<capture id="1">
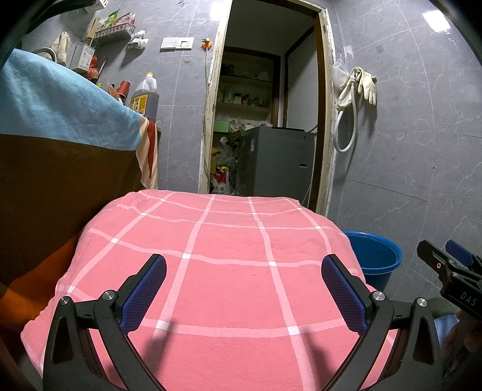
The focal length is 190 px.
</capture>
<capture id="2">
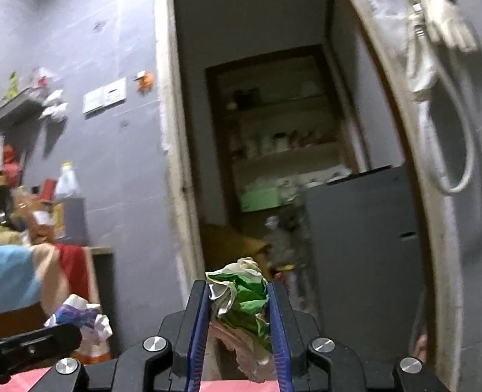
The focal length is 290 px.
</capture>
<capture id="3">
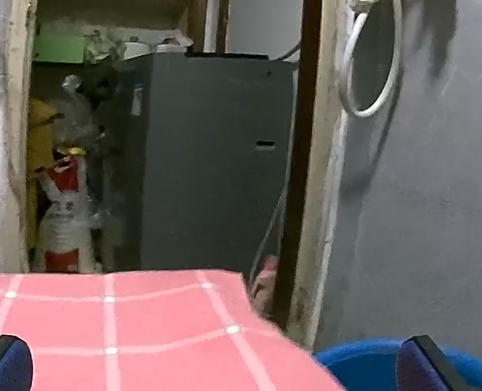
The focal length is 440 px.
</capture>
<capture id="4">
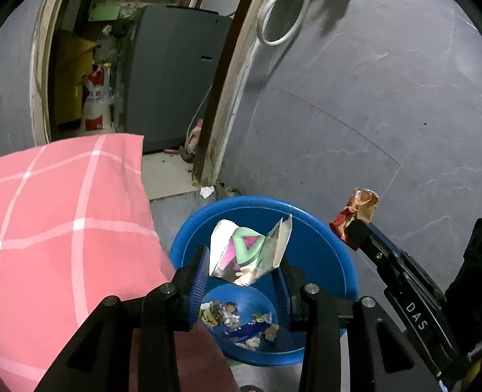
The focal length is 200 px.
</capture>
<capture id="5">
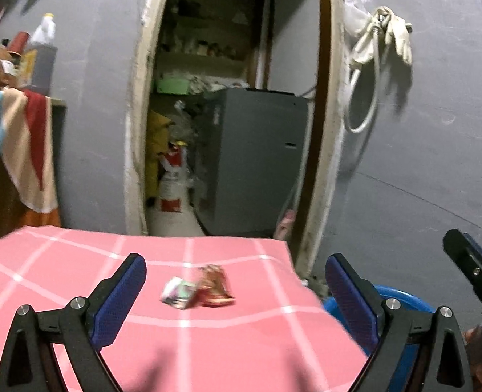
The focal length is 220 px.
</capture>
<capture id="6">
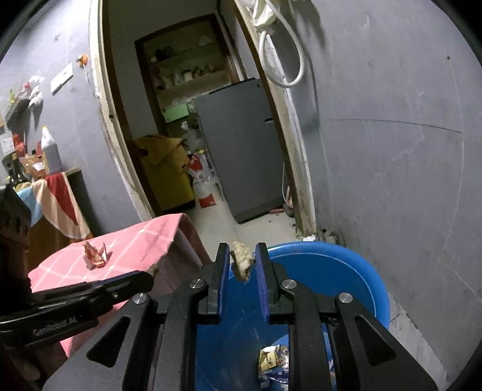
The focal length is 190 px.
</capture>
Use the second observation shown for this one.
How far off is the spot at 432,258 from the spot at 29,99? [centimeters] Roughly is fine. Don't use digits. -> One hundred forty-four centimetres
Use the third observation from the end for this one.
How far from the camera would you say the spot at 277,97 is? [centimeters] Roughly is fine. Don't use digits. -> Sixty-eight centimetres
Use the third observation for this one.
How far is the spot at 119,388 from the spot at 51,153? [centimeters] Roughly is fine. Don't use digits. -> One hundred fifty-three centimetres
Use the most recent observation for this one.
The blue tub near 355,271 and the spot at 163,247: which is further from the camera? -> The spot at 163,247
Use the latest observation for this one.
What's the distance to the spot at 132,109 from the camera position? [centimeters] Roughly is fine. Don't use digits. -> One hundred fifty-four centimetres
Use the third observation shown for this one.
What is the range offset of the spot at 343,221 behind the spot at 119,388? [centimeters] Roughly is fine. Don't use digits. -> Eighty centimetres
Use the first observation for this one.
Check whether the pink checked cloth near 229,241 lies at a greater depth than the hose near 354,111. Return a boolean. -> False
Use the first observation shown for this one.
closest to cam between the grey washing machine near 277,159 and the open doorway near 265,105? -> The grey washing machine
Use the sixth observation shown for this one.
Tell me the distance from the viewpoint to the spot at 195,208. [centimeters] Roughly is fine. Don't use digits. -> One hundred seventy-three centimetres
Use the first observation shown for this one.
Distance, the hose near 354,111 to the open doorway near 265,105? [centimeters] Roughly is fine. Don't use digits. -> One hundred forty-eight centimetres
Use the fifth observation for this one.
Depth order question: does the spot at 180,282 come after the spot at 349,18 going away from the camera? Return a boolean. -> False
